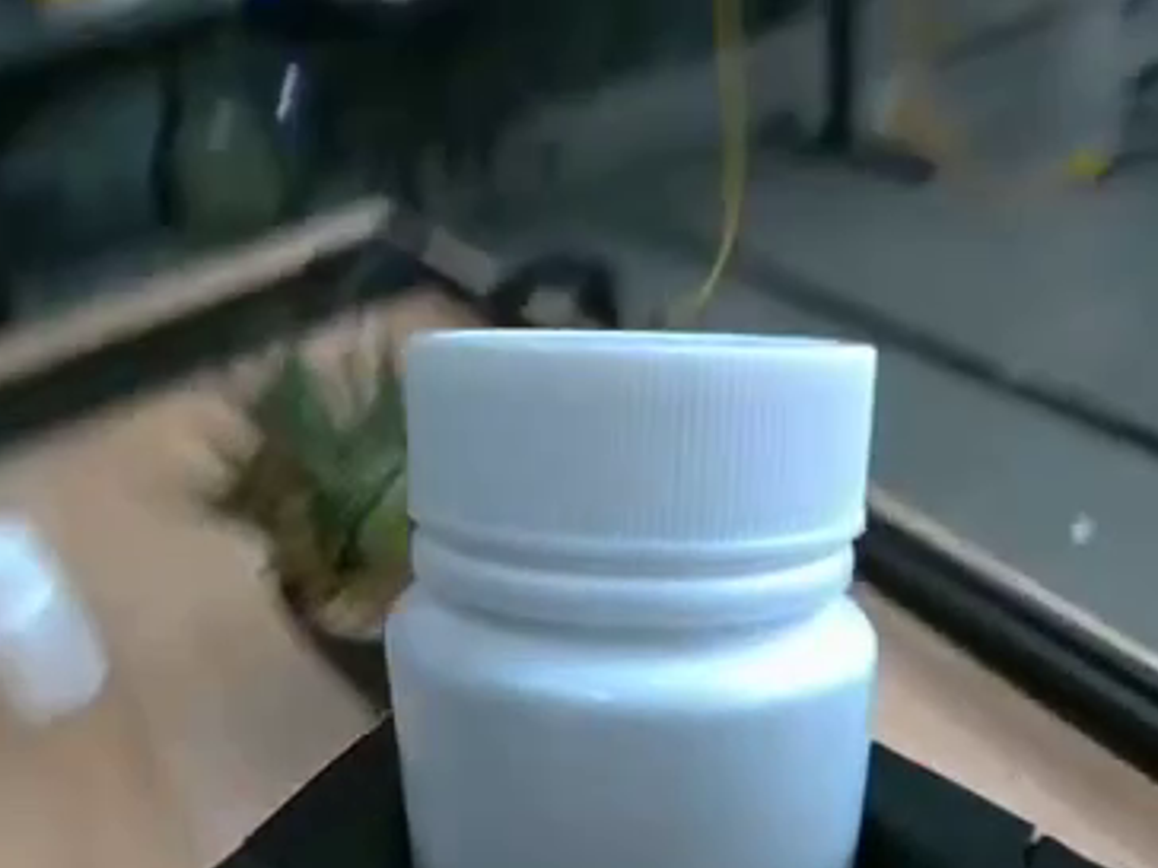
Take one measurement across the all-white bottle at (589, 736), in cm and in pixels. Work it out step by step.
Physical size ~ 3.5 cm
Edges: (399, 736), (866, 736)
Size in the image = 866 - 399 = 467 px
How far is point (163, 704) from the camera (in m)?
0.396
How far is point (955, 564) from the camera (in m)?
0.353
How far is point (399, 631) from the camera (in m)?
0.078
